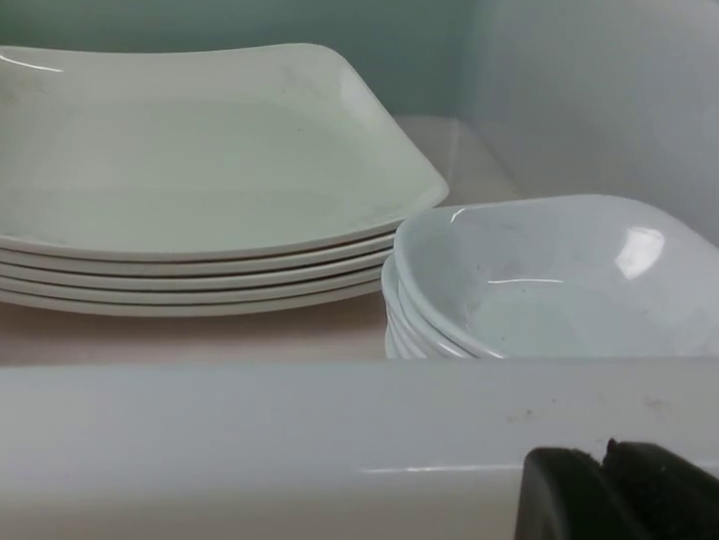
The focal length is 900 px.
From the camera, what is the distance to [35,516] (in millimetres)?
103

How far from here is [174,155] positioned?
455mm

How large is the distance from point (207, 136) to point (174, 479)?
0.39 metres

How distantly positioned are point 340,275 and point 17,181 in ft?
0.56

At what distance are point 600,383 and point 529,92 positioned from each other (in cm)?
39.4

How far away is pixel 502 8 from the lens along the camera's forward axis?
552 mm

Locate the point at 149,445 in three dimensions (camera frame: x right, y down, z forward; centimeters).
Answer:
(-2.6, 2.1, 10.8)

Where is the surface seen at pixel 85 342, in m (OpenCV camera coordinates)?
(-0.110, 0.029, 0.351)

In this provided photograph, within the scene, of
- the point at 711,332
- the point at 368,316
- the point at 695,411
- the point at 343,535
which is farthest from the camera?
the point at 368,316

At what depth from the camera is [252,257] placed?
33.5cm

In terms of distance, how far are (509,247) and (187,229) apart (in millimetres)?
143

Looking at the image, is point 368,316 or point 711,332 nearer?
point 711,332

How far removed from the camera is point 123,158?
0.45m

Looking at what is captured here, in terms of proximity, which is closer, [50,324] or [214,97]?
[50,324]

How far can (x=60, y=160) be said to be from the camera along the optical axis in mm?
437

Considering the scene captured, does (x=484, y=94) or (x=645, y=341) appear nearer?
(x=645, y=341)

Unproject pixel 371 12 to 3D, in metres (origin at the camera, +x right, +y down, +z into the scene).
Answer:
(0.007, -0.158, 0.561)

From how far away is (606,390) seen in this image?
14.0 centimetres

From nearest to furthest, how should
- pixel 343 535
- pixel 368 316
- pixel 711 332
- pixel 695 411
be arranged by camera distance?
pixel 343 535 → pixel 695 411 → pixel 711 332 → pixel 368 316

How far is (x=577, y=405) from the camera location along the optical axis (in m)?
0.14

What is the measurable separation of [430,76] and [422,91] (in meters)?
0.01

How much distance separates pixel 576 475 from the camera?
0.355ft

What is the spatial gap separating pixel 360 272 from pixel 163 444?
24.9 cm
